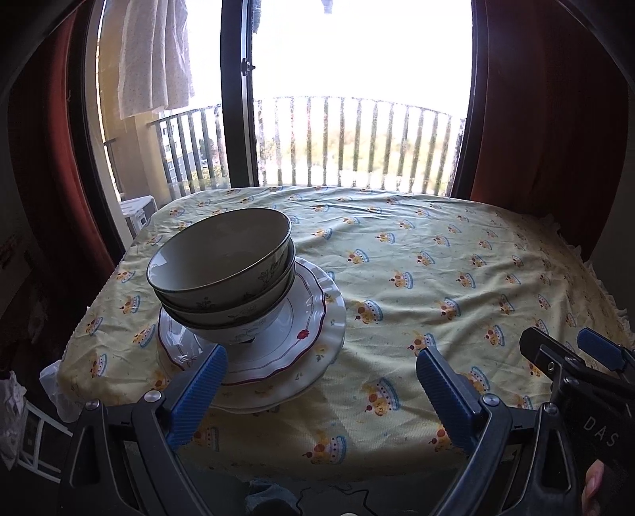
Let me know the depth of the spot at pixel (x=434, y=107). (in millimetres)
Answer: 591
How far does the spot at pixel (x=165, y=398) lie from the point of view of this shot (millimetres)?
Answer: 64
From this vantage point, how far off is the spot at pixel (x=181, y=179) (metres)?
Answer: 2.162
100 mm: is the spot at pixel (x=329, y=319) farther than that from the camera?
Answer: Yes.
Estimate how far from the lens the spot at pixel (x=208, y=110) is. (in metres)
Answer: 1.668
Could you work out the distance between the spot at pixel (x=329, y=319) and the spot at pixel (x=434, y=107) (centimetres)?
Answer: 78.5
